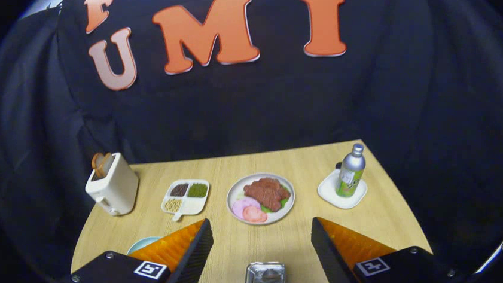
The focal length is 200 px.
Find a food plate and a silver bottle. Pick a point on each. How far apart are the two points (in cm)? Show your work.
Food plate: at (260, 199), depth ≈ 54.6 cm
Silver bottle: at (350, 171), depth ≈ 46.1 cm
Offset across the image ≈ 25.3 cm
Depth offset = 54.6 - 46.1 = 8.5 cm
Distance = sqrt(offset across the image^2 + depth offset^2) = sqrt(25.3^2 + 8.5^2) = 26.7 cm
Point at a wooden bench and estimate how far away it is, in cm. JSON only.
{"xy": [399, 219], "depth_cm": 41.6}
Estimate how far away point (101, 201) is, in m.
0.447
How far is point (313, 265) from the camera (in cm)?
36.4
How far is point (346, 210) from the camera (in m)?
0.491
